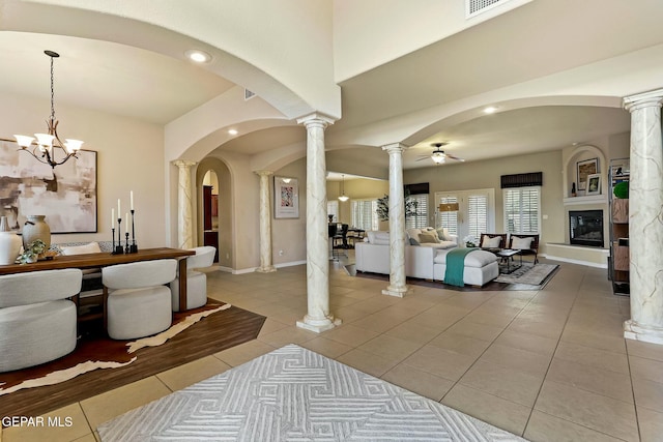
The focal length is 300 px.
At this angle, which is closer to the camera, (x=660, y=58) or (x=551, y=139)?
(x=660, y=58)

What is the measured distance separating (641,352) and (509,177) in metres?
7.70

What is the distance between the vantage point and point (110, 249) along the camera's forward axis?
486 cm

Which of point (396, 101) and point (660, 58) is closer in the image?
point (660, 58)

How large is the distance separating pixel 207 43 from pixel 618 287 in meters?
6.66

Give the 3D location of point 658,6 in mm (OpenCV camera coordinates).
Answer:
(2528, -1659, 2314)

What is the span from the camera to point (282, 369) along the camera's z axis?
2.52 metres

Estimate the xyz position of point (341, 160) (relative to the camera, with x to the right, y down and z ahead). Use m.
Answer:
(0.30, -1.80, 8.98)

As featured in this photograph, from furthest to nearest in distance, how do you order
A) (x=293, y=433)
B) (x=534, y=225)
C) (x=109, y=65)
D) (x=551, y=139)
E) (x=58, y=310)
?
(x=534, y=225)
(x=551, y=139)
(x=109, y=65)
(x=58, y=310)
(x=293, y=433)

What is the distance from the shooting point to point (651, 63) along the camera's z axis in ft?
9.50

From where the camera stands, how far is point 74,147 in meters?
3.84

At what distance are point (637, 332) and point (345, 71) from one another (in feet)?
13.5

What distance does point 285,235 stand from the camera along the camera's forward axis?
814cm

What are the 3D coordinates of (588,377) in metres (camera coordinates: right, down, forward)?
(1.99, 1.21, 2.31)

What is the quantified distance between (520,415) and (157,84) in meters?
5.21

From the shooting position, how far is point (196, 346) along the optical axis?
303 centimetres

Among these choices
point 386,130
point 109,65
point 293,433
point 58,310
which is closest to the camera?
point 293,433

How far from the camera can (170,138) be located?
569cm

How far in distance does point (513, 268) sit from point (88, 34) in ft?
26.7

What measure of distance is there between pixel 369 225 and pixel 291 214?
21.1 feet

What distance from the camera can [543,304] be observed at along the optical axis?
167 inches

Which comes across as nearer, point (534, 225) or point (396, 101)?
point (396, 101)

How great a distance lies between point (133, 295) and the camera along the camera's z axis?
3.24 metres
